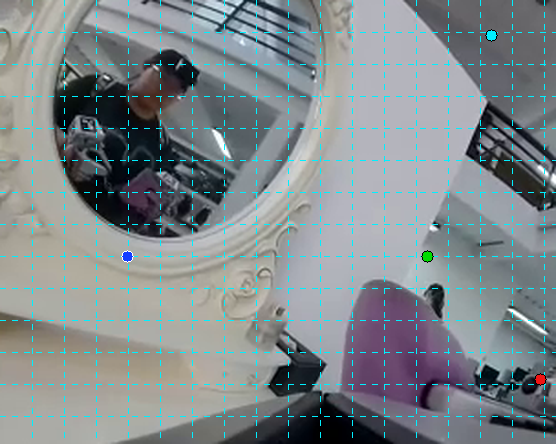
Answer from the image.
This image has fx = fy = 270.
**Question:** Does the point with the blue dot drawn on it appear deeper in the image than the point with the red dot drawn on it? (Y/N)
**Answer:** Y

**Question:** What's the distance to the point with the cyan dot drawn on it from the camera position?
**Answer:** The point with the cyan dot drawn on it is at a depth of 334.8 cm.

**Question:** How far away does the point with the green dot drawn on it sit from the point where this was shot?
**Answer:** From the lens, the point with the green dot drawn on it is about 323.7 cm away.

